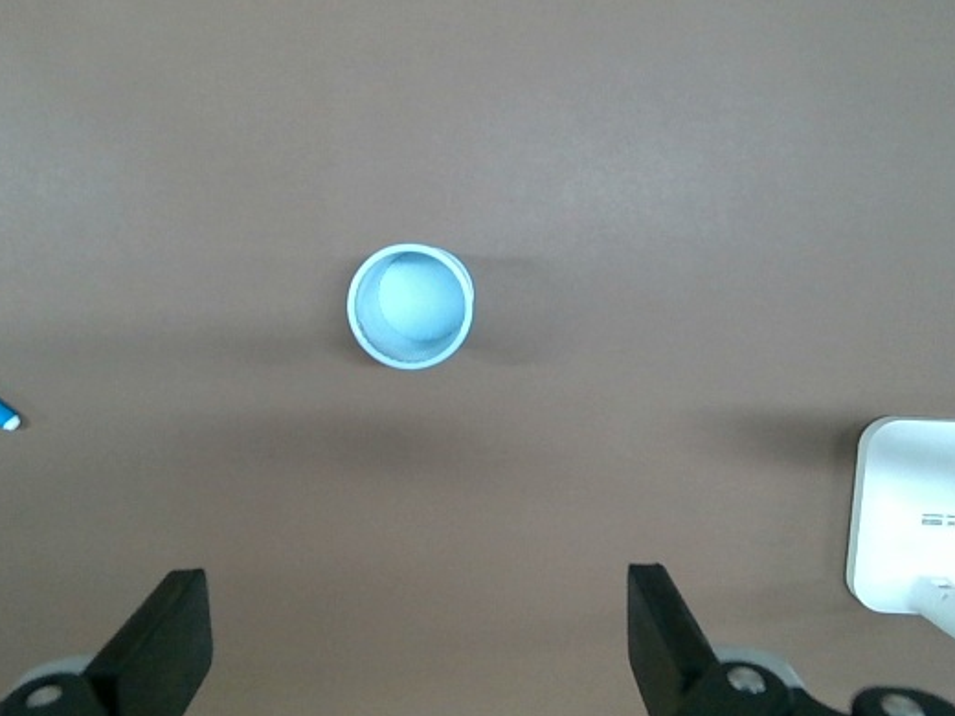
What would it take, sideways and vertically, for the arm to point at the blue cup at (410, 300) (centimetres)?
3.1 cm left, 2.8 cm up
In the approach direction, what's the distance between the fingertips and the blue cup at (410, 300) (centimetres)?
43.6 cm
